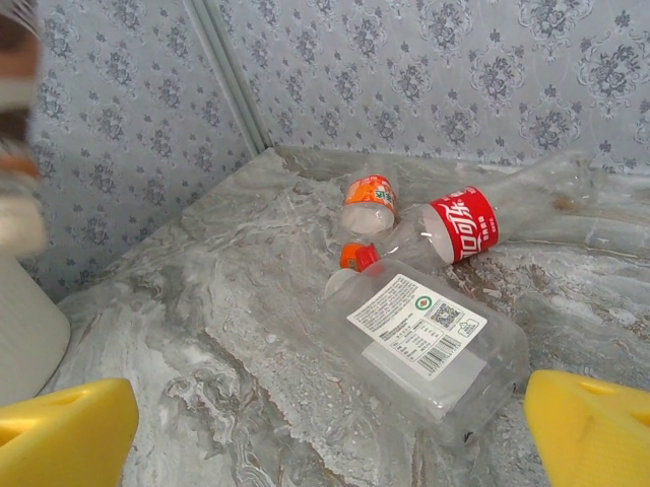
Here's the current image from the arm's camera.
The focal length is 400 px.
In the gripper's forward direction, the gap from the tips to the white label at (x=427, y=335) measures 0.152m.
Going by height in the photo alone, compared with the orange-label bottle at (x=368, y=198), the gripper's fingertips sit lower.
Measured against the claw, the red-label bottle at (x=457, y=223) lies right.
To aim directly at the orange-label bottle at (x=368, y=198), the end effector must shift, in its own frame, down.
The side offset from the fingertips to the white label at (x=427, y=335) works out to 0.069m to the right.
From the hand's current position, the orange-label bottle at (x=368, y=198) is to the right.
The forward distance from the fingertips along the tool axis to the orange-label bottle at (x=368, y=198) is 0.342m.
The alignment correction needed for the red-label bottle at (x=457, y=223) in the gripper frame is 0.117m to the right and 0.062m down.
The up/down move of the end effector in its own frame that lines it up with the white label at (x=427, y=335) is 0.102m down.
